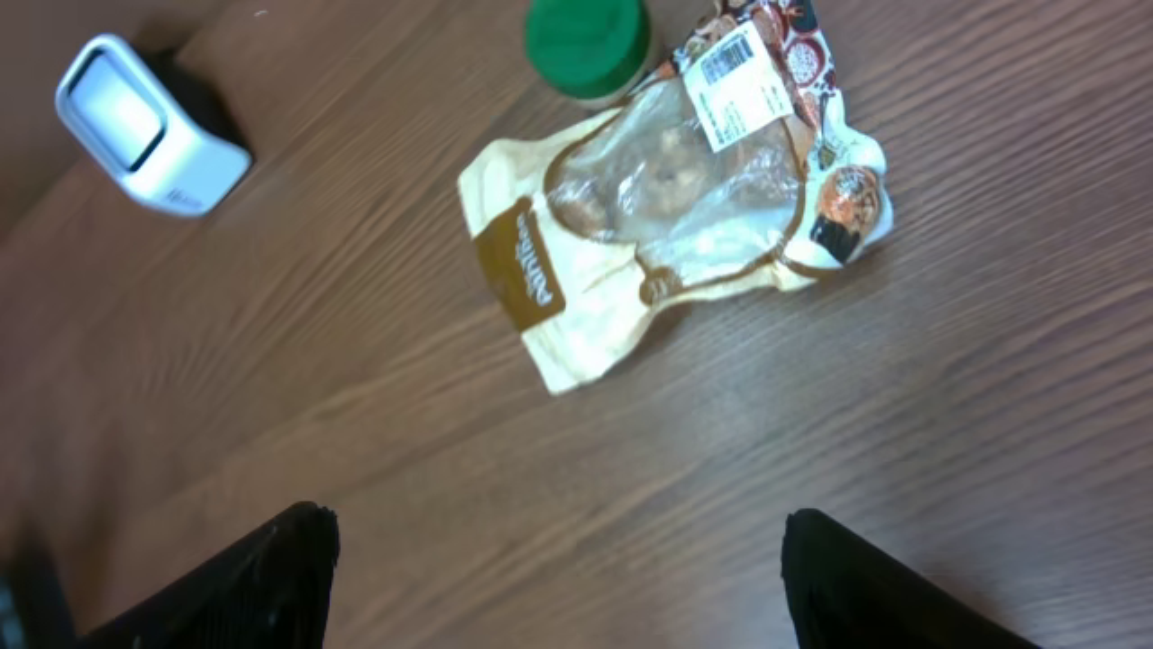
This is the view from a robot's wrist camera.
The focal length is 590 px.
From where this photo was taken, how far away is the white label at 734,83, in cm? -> From the viewpoint of this photo, the white label at 734,83 is 27.7 cm away.
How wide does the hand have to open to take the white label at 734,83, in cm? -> The white label at 734,83 is approximately 3.9 cm in width.
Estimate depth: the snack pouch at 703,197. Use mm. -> The camera sees the snack pouch at 703,197 at a depth of 289 mm.
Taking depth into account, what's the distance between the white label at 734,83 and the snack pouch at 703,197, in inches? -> The distance separating the white label at 734,83 and the snack pouch at 703,197 is roughly 2.1 in.
